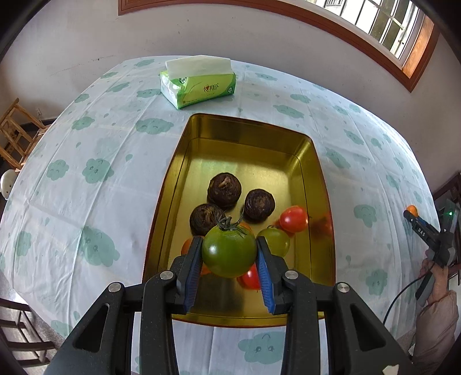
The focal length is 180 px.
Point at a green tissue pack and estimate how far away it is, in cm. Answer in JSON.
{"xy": [192, 80], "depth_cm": 26.3}
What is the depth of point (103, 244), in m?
0.167
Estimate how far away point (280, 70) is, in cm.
63.2
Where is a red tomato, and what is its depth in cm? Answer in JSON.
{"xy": [293, 219], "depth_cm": 19.0}
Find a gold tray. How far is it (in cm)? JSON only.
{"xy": [274, 159], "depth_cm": 26.2}
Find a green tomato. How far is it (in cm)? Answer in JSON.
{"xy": [228, 251], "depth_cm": 9.6}
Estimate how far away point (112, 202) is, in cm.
19.4
